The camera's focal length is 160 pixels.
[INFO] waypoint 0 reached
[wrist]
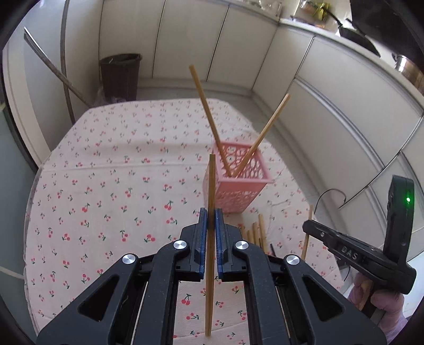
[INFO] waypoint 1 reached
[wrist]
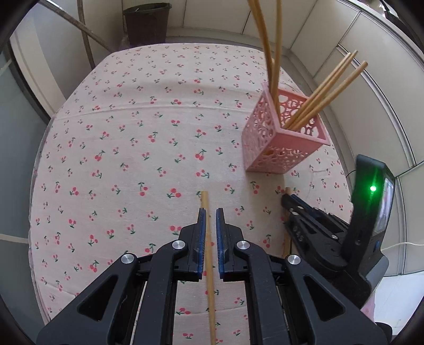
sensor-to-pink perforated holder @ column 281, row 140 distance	154 mm.
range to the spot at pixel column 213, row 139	240 mm.
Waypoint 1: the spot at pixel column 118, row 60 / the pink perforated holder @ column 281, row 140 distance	406 mm.
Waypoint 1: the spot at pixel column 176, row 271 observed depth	62 mm.
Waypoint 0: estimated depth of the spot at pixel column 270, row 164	396 mm.
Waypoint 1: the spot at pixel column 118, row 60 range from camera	281 mm.
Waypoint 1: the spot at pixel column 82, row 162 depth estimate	189 mm.
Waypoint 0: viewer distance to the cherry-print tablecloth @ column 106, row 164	277 mm.
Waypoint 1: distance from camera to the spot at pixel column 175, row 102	254 mm.
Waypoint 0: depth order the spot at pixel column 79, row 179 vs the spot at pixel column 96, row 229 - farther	The spot at pixel column 79, row 179.
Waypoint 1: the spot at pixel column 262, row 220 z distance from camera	209 mm.
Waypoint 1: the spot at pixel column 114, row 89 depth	243 mm.
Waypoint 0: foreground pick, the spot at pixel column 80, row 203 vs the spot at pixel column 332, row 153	The spot at pixel column 80, row 203.
